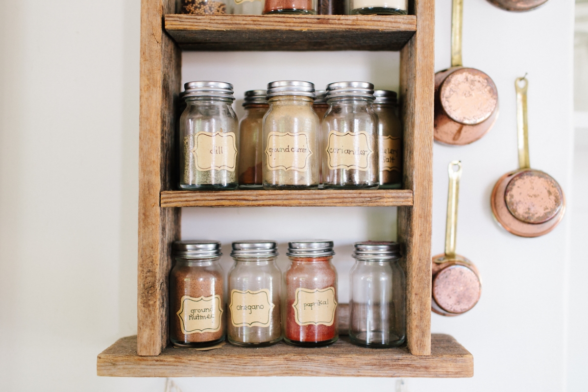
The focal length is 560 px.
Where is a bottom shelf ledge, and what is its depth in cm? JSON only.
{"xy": [288, 360], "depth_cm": 51.3}
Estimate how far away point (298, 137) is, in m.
0.51
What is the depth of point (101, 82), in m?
0.61
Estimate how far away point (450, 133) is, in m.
0.59
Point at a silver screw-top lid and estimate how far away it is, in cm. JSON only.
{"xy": [208, 89], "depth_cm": 52.9}
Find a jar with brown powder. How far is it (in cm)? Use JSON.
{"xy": [196, 295], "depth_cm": 52.5}
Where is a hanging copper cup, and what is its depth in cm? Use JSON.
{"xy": [526, 187], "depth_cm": 59.2}
